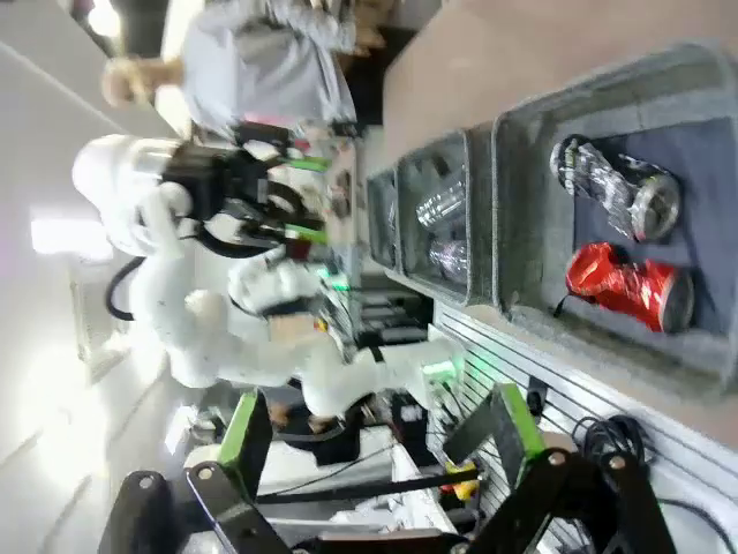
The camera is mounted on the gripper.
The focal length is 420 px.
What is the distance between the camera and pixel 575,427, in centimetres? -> 58.8
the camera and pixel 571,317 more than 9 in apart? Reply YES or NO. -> YES
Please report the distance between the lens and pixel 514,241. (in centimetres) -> 43.6
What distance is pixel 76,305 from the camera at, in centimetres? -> 227.4
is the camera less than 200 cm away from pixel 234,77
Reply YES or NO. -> YES
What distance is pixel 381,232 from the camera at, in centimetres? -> 106.5
